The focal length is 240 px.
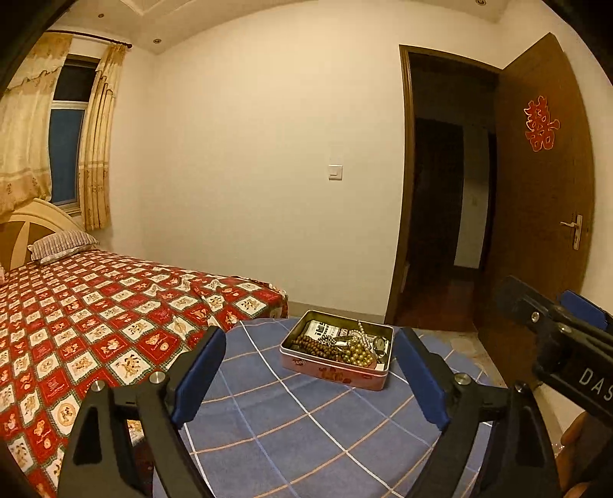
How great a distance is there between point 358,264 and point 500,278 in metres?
1.075

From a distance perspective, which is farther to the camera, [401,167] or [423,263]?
[423,263]

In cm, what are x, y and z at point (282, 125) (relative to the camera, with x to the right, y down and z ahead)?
(-18.5, -97.2, 143.9)

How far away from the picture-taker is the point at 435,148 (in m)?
2.524

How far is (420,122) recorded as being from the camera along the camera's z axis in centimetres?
246.8

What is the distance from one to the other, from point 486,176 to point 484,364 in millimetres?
2617

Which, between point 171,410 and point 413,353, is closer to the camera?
point 171,410

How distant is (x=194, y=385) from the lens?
80 mm

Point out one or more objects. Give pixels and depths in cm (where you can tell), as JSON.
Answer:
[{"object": "pink tin box", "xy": [333, 374], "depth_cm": 38.1}, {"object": "blue checked cloth", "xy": [291, 433], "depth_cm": 27.6}, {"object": "open wooden door", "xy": [536, 199]}, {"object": "red patterned cover", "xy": [87, 325]}]

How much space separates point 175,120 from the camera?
161.3 cm

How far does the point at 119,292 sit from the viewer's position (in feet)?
2.132

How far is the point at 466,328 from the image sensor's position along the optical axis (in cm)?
157.6

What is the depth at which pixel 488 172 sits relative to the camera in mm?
2375

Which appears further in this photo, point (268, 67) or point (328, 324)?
point (268, 67)

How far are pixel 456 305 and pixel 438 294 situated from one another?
284 millimetres

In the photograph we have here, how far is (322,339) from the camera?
1.505 feet

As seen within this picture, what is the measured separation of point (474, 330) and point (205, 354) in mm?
2058

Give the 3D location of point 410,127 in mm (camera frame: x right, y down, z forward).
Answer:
(652, -872, 1224)
